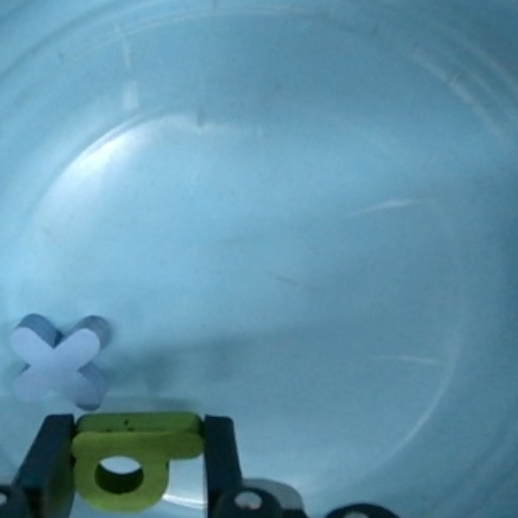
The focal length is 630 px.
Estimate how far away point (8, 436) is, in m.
0.175
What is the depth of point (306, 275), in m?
0.158
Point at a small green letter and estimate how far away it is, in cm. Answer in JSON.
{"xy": [127, 460], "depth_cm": 16.8}
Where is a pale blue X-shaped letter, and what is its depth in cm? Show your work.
Location: (58, 359)
Endpoints: (17, 355), (97, 364)
Size in pixels = sqrt((97 - 17)**2 + (364 - 355)**2) = 81 px
Physical size ~ 2.1 cm
Depth = focal length * physical size / size in pixels = 630 * 2.1 / 81 = 16.3 cm
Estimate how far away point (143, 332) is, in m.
0.165
